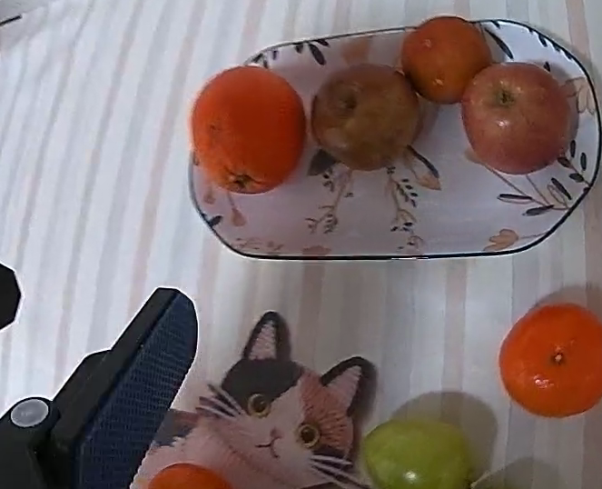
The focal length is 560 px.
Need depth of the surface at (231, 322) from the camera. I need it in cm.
38.6 centimetres

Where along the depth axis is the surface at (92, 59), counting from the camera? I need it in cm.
51.9 centimetres

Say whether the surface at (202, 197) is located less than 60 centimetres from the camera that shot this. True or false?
true

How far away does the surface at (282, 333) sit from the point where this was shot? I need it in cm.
36.9 centimetres

